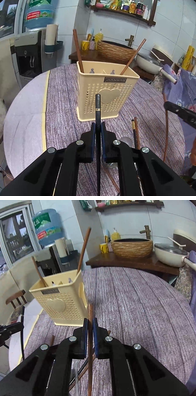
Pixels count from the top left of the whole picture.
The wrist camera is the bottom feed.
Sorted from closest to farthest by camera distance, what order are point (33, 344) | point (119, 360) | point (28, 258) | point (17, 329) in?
point (119, 360) → point (17, 329) → point (33, 344) → point (28, 258)

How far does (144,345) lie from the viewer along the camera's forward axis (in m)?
0.192

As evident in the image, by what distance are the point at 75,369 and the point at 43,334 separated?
0.174m

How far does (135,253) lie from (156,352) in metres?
0.630

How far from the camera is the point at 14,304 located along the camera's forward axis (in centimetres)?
63.0

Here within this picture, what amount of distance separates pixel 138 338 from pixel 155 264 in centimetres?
53.5

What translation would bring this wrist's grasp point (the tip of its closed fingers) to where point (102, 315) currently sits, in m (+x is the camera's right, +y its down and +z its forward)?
(0.025, 0.021, 0.165)

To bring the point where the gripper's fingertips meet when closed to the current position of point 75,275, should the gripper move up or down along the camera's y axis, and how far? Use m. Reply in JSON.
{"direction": "up", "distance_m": 0.095}

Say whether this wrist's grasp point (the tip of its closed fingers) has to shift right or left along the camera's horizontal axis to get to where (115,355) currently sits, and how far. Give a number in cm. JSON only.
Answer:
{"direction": "right", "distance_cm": 2.3}

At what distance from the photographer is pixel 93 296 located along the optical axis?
37.8 centimetres

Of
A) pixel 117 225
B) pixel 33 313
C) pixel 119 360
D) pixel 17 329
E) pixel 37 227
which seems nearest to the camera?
pixel 119 360

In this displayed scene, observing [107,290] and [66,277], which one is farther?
[107,290]

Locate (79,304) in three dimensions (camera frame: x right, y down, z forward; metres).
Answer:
(-0.043, 0.015, 0.215)

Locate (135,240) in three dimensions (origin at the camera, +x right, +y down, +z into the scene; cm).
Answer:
(38.9, -57.1, 73.8)

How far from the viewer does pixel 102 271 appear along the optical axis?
1.811ft

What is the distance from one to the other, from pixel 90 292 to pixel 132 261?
42.6 centimetres

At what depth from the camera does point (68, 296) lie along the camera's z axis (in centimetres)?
19.6

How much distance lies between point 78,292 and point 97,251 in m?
0.881

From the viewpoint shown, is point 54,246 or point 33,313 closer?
point 33,313

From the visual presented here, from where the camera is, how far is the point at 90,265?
81.0cm

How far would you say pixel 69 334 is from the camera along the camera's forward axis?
0.841 ft

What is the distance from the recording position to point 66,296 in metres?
0.197

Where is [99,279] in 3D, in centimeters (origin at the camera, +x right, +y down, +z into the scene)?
(0.7, -9.6, 47.9)

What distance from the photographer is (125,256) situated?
25.45 inches

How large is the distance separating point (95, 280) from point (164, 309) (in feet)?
1.165

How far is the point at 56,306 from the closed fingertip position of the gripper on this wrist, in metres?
0.136

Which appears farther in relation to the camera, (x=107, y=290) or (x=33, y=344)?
(x=107, y=290)
